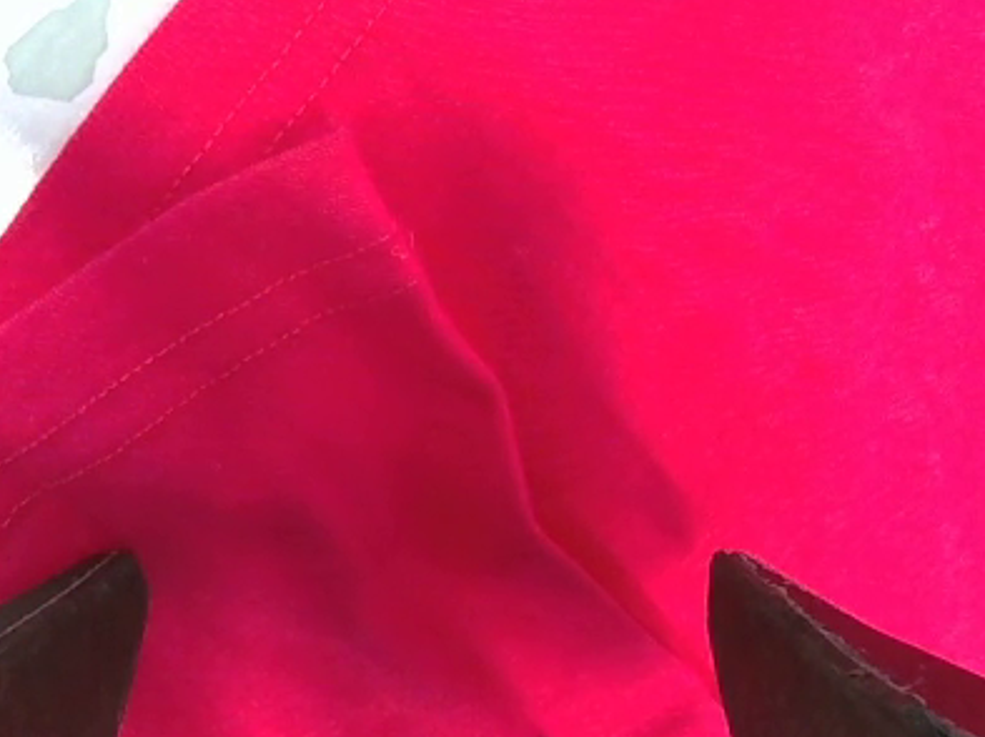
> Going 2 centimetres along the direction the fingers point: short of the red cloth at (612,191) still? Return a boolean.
true
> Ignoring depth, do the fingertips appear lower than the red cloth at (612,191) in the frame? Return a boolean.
true
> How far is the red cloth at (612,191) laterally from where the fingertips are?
1.1 inches right
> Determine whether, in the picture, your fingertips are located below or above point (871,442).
below
